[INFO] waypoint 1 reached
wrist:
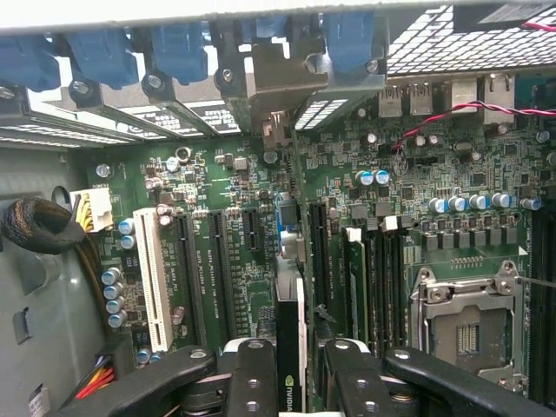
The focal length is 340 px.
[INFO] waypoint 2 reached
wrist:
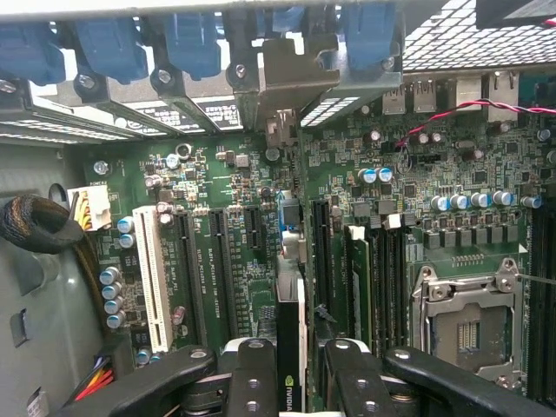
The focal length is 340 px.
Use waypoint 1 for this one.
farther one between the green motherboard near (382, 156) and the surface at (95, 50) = The green motherboard near (382, 156)
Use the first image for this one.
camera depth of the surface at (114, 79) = 8.6 centimetres
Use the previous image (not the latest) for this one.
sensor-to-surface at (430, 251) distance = 21.7 centimetres
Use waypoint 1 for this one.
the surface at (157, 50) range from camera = 8.0 centimetres
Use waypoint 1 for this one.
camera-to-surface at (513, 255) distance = 22.0 centimetres
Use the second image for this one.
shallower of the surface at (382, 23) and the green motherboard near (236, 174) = The surface at (382, 23)
